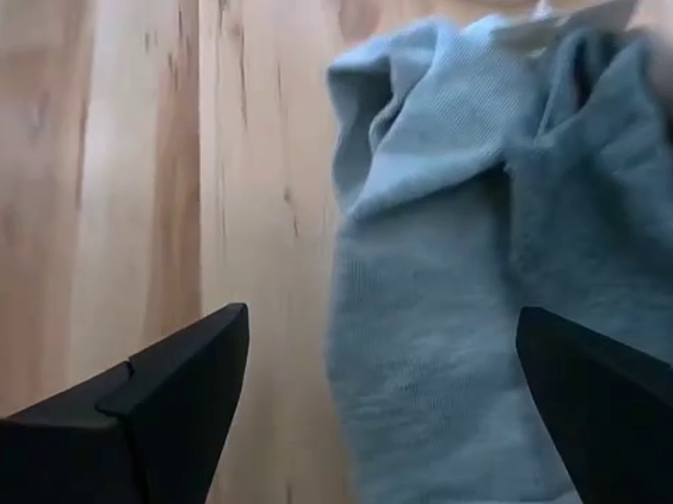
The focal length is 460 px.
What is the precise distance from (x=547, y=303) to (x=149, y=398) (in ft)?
0.37

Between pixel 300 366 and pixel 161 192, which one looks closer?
pixel 300 366

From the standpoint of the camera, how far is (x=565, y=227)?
0.14 metres

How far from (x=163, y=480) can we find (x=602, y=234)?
13.0 cm

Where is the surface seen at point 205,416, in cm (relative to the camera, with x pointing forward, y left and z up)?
(8.2, 2.4, -3.0)

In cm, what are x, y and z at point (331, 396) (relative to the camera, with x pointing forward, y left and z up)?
(13.8, 0.1, -4.4)

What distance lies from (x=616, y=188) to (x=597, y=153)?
0.038 ft

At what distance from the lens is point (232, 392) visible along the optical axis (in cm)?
9.5

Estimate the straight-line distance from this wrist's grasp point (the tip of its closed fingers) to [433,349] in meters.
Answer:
0.03

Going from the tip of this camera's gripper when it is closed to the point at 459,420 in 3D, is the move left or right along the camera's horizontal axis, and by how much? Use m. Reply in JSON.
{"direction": "right", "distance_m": 0.022}

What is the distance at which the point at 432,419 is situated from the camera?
0.12m

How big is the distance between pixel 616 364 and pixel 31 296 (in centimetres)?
17.4

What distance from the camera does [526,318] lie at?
103 millimetres

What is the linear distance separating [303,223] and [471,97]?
0.223 feet

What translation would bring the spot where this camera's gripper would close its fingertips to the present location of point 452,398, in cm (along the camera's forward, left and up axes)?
(1.6, -2.0, -2.1)

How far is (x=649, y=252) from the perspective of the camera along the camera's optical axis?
0.13m

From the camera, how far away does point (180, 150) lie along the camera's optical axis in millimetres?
174

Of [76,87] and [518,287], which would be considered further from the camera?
[76,87]

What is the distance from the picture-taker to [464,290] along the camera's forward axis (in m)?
0.14

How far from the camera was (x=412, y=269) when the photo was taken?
135 millimetres

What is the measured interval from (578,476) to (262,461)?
0.281 ft

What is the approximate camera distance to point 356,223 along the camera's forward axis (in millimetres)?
137

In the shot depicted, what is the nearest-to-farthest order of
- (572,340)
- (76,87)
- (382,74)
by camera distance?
(572,340)
(382,74)
(76,87)

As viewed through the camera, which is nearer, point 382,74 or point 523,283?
point 523,283

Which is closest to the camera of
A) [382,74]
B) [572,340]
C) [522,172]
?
[572,340]

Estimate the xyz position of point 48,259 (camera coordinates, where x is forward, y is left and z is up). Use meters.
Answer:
(0.162, 0.103, -0.003)

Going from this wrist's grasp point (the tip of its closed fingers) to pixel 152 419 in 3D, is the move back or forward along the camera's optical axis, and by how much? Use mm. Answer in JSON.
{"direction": "back", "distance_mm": 46}
